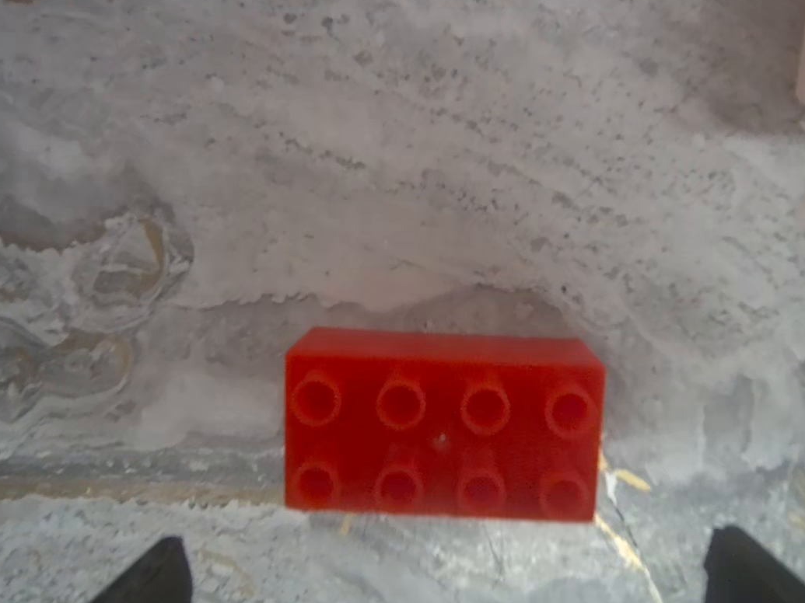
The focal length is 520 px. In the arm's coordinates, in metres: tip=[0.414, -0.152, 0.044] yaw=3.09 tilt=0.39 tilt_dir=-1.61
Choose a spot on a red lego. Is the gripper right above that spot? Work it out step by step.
Red lego: pixel (429, 422)
Going straight down, the gripper lands at: (444, 524)
Error right in the image ~ -0.003 m
Error up in the image ~ 0.020 m
Image right, in the arm's axes = (cos(yaw), sin(yaw)) = (cos(3.09), sin(3.09)) = (-0.999, 0.052)
Image up, in the arm's axes = (-sin(yaw), cos(yaw)) = (-0.052, -0.999)
Move = error right * image right + error up * image up = -0.003 * (-0.999, 0.052) + 0.020 * (-0.052, -0.999) = (0.002, -0.020) m
New position = tip + move = (0.414, -0.152) + (0.002, -0.020) = (0.416, -0.172) m
Length of the move = sqrt(0.002**2 + (-0.020)**2) = 0.02010 m
Lined up (within 0.02 m)? 0.02010 >= 0.02, so no
